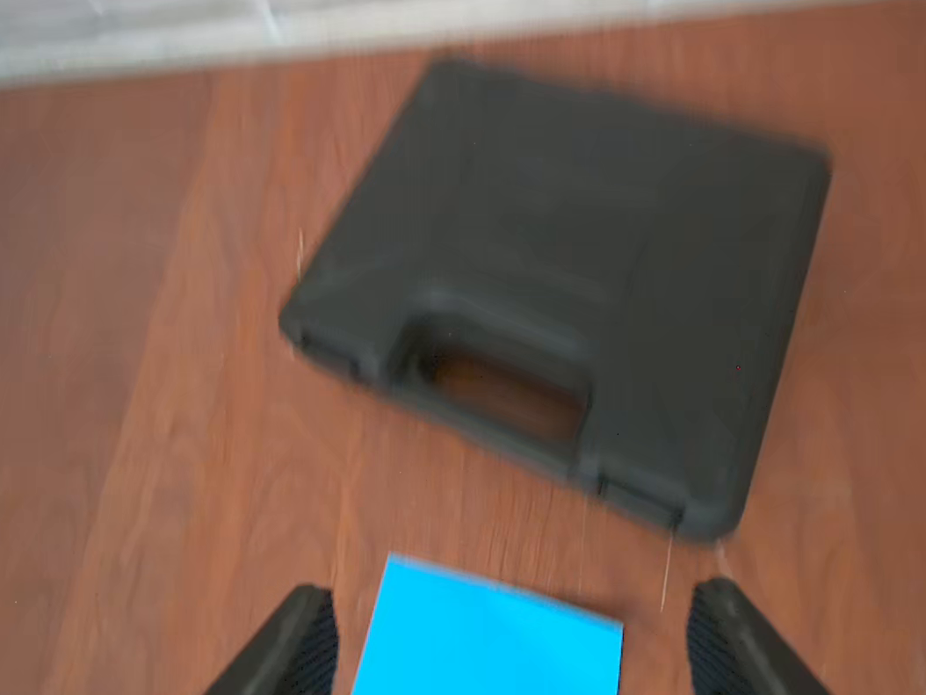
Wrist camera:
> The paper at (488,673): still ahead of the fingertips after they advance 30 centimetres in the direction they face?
No
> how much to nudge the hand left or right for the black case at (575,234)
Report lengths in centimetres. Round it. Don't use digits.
Three centimetres right
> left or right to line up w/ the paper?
Left
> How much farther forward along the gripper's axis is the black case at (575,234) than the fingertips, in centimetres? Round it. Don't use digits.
Twenty-one centimetres
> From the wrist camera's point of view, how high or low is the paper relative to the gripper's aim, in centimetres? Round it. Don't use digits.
Eighteen centimetres down
